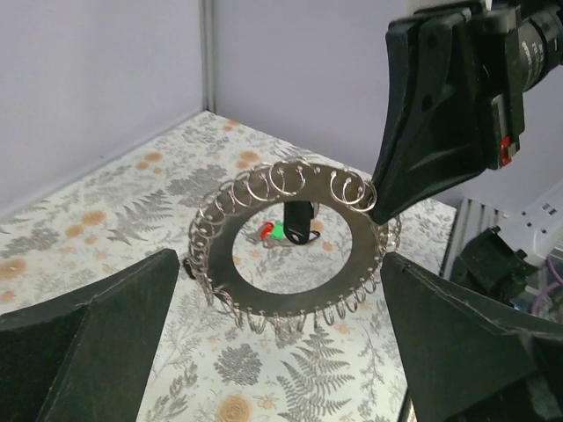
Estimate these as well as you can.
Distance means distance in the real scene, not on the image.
[INFO] d(pixel (302, 350), pixel (401, 158)): 35.6 cm.
[INFO] which nearer pixel (256, 295) or pixel (401, 158): Pixel (401, 158).
[INFO] camera distance difference pixel (302, 350) vs pixel (250, 184): 27.8 cm.
[INFO] true distance pixel (256, 295) to pixel (133, 203): 49.3 cm.
